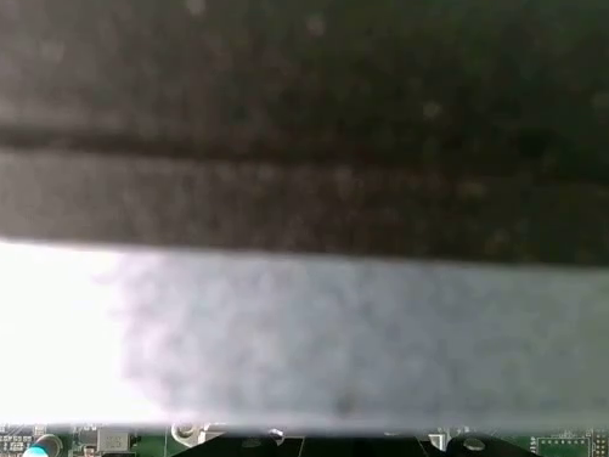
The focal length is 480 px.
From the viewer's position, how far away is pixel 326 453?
99 millimetres

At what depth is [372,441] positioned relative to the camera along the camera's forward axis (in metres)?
0.105

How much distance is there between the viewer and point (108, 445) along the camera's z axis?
158 mm

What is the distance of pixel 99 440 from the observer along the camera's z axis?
0.521 ft

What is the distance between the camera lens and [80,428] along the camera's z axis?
6.49 inches
